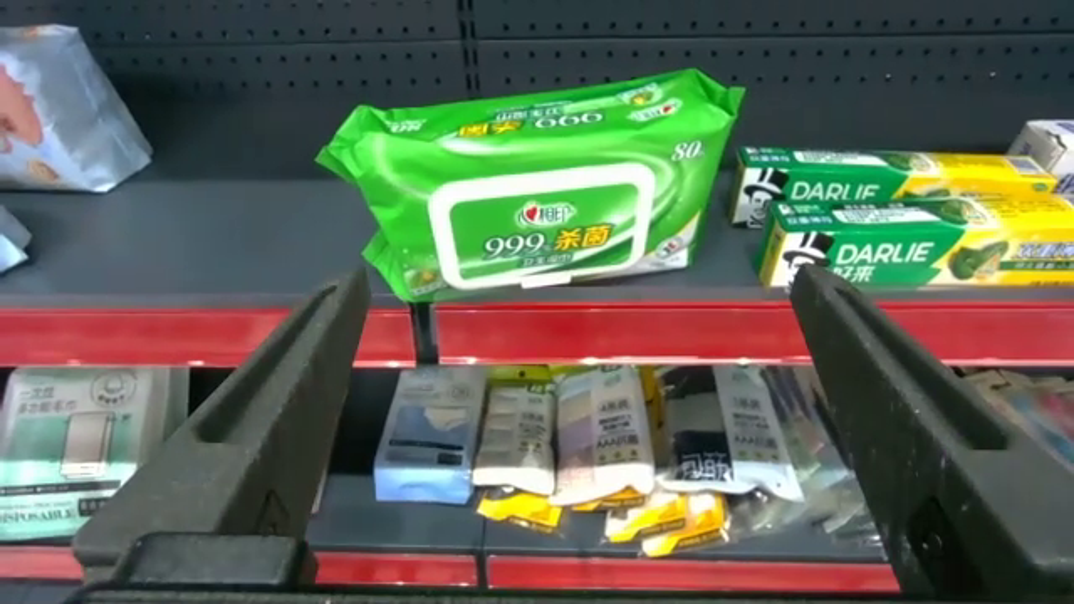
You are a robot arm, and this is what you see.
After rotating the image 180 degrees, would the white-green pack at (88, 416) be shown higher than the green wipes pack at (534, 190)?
yes
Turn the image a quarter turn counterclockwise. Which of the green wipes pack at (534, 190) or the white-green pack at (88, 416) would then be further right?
the white-green pack
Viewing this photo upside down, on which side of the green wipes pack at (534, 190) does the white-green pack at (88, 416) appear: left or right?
right
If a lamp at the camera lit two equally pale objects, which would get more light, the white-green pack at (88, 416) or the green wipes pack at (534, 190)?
the green wipes pack
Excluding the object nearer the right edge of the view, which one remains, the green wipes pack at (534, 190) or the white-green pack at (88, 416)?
the white-green pack
